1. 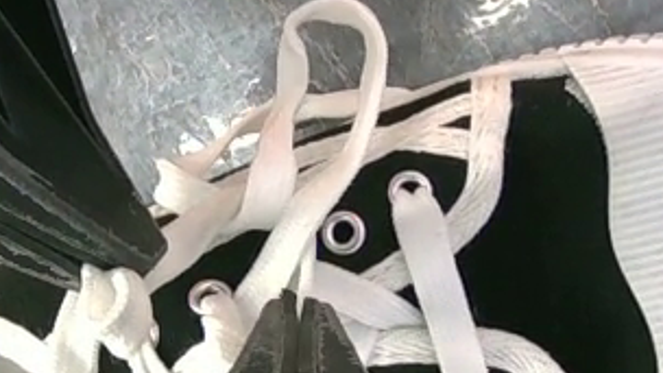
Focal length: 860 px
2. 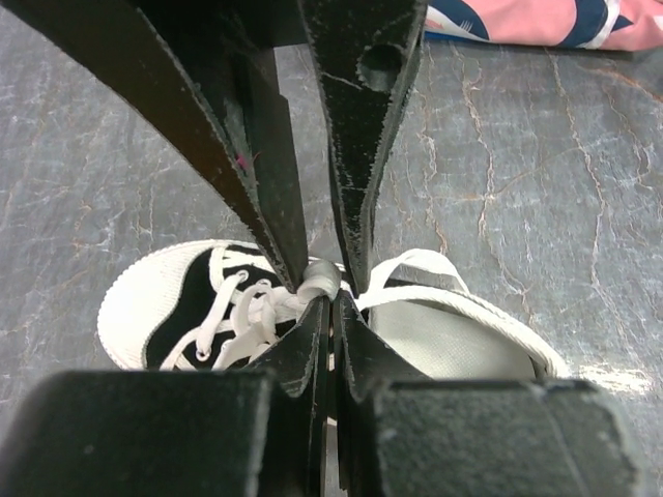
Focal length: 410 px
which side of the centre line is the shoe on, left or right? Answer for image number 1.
right

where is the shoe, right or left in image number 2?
left

